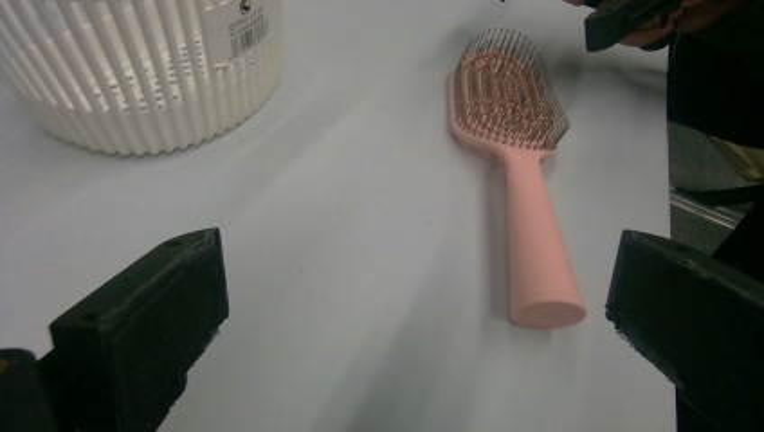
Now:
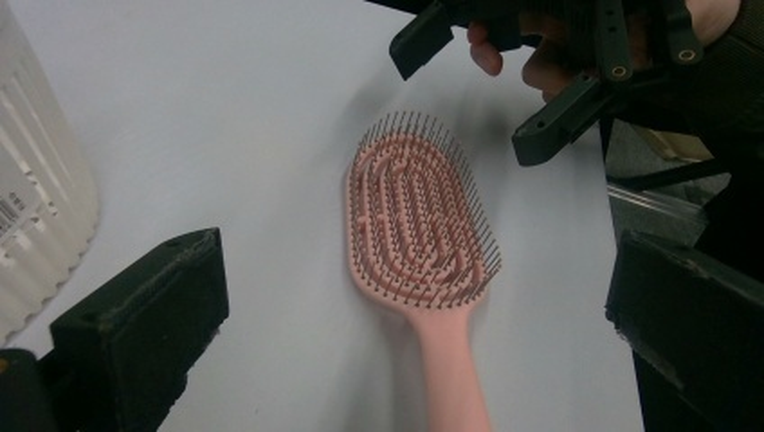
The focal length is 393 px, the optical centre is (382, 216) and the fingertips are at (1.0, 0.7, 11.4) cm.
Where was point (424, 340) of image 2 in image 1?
[508, 165]
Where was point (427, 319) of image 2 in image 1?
[511, 151]
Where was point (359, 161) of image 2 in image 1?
[462, 64]
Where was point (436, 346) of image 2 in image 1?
[517, 170]
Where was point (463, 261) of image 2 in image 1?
[539, 134]
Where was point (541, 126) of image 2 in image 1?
[608, 11]
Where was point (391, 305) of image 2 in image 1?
[484, 143]
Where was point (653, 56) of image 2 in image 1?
out of view
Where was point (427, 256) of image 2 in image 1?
[512, 124]
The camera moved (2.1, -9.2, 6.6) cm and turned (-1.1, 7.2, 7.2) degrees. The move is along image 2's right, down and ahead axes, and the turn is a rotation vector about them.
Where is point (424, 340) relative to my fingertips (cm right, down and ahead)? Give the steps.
Same point in image 1: (508, 165)
Lens distortion: small
Corrected for the turn = (508, 165) rotated by (1.1, -7.2, -7.2) degrees = (448, 147)
Disparity in y = 147 − 340 = -193 px
Pixels from centre = 147 − 216 = -69 px
Depth = (focal length × move down − pixels from centre × move ahead) ÷ disparity = (393 × (-9.2) − (-69) × 6.6) ÷ (-193) = (-3615.6 − (-455.4)) ÷ (-193) = -3160.2 ÷ (-193) = 16.4 cm
Right of the camera = (x − centre x) × depth ÷ focal length = (424 − 382) × 16.4 ÷ 393 = 1.8 cm
Down from the camera = (y − centre y) × depth ÷ focal length = (340 − 216) × 16.4 ÷ 393 = 5.2 cm
From the fingertips = (right, down, depth) − fingertips = (1.8, 5.2, 16.4) − (1.0, 0.7, 11.4) = (0.8, 4.5, 5.0) cm
Would closing now pinch that exact spot? no
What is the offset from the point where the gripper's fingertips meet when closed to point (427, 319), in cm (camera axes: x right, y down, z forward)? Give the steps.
Same point in image 1: (511, 151)
Lens distortion: small
Corrected for the turn = (511, 151) rotated by (1.1, -7.2, -7.2) degrees = (449, 133)
Disparity in y = 133 − 319 = -186 px
Pixels from centre = 133 − 216 = -83 px
Depth = (focal length × move down − pixels from centre × move ahead) ÷ disparity = (393 × (-9.2) − (-83) × 6.6) ÷ (-186) = (-3615.6 − (-547.8)) ÷ (-186) = -3067.8 ÷ (-186) = 16.5 cm
Right of the camera = (x − centre x) × depth ÷ focal length = (427 − 382) × 16.5 ÷ 393 = 1.9 cm
Down from the camera = (y − centre y) × depth ÷ focal length = (319 − 216) × 16.5 ÷ 393 = 4.3 cm
From the fingertips = (right, down, depth) − fingertips = (1.9, 4.3, 16.5) − (1.0, 0.7, 11.4) = (0.9, 3.6, 5.1) cm
Would closing now pinch that exact spot? no
